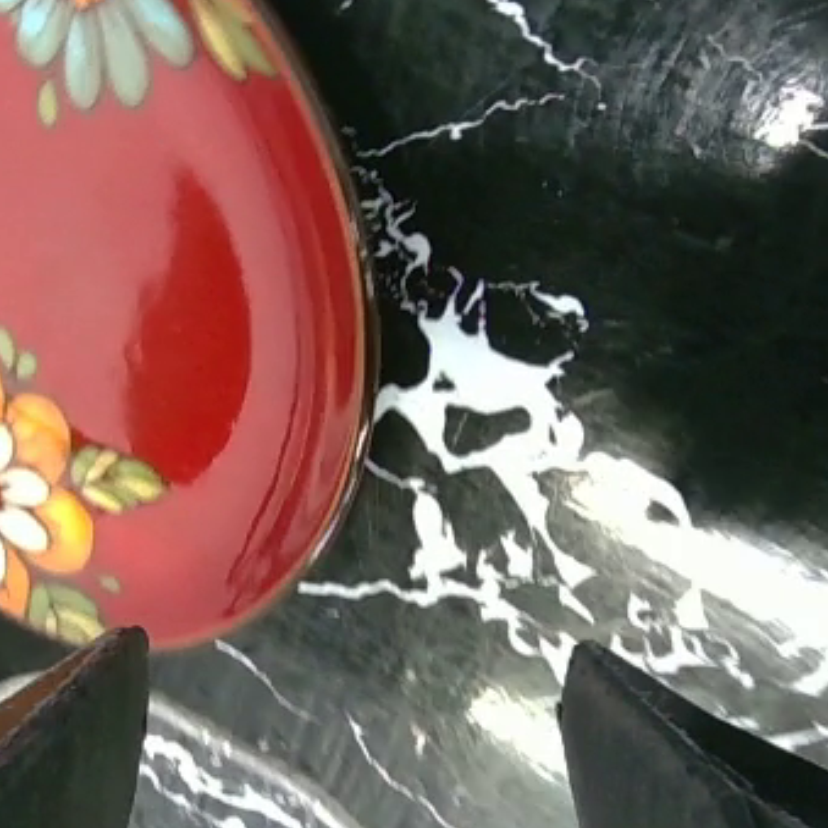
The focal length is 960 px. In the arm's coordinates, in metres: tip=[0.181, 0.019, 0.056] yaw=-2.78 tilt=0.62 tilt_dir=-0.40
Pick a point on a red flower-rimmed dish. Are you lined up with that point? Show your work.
Red flower-rimmed dish: pixel (42, 194)
Spot straight below the gripper: (468, 536)
Error right in the picture ≈ -0.087 m
Error up in the picture ≈ 0.063 m
Picture right, in the arm's axes = (cos(yaw), sin(yaw)) = (cos(-2.78), sin(-2.78)) = (-0.935, -0.354)
Picture up, in the arm's axes = (-sin(yaw), cos(yaw)) = (0.354, -0.935)
Move = error right × picture right + error up × picture up = -0.087 × (-0.935, -0.354) + 0.063 × (0.354, -0.935) = (0.104, -0.028) m
New position = tip + move = (0.181, 0.019) + (0.104, -0.028) = (0.285, -0.009) m
Distance to move = √(0.104² + (-0.028)²) = 0.108 m
Lined up (within 0.02 m)? 0.108 ≥ 0.02, so no
